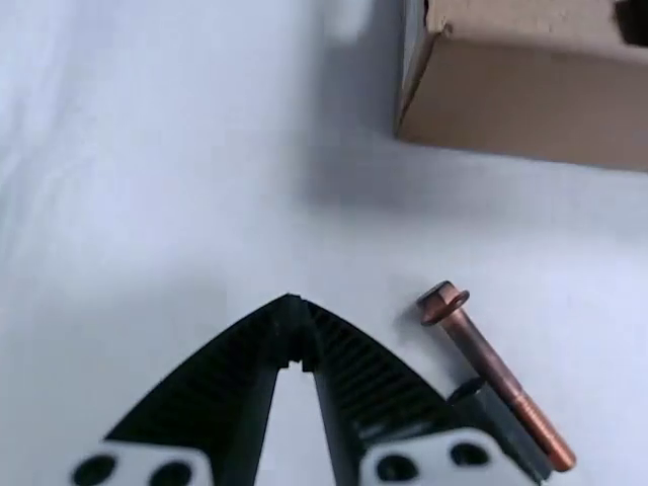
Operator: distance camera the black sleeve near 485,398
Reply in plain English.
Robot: It's about 15.7cm away.
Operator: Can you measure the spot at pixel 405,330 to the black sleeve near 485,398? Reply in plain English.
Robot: Around 3.6cm.
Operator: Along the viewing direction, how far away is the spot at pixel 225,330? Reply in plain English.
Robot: The depth is 11.6cm.
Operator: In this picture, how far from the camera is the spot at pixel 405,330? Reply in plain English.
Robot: About 17.6cm.
